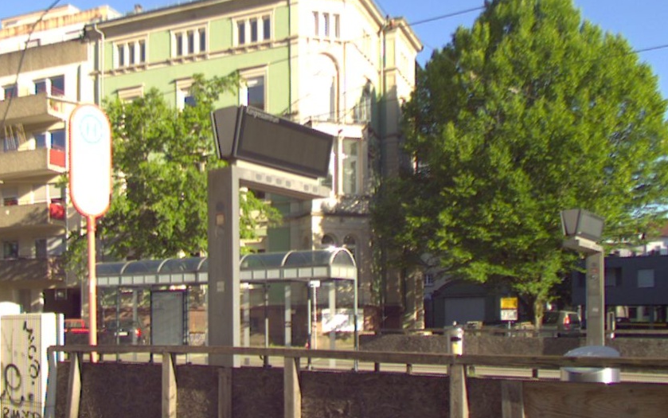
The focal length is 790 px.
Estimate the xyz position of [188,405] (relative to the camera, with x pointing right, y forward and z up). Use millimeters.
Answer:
(-1343, 7144, -1761)

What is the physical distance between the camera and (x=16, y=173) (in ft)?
129

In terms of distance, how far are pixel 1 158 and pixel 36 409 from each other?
34876 millimetres

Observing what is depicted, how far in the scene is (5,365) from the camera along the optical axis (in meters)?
8.61

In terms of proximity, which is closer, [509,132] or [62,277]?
[509,132]

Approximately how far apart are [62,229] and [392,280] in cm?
1721

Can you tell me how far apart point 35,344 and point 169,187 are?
75.8ft

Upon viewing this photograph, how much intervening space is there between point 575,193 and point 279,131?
25208mm

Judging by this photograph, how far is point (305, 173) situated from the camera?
27.7 feet

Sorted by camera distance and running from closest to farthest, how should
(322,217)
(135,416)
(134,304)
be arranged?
1. (135,416)
2. (322,217)
3. (134,304)

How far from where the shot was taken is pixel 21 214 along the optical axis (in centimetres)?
3899

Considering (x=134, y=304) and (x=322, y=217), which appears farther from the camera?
(x=134, y=304)

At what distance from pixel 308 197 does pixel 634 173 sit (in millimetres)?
27612

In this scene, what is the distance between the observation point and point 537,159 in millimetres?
30420

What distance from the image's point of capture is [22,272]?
38.6 metres

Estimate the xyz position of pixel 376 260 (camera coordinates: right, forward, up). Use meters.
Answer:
(2.02, 41.06, -2.55)

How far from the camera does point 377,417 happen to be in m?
6.18

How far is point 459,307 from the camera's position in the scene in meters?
52.4

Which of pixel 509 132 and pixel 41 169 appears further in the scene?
pixel 41 169

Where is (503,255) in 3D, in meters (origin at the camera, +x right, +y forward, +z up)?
(7.47, 37.90, -2.11)

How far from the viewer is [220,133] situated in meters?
7.46

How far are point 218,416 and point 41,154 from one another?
35.3 meters

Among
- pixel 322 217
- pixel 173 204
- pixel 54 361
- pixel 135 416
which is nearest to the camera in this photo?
pixel 135 416
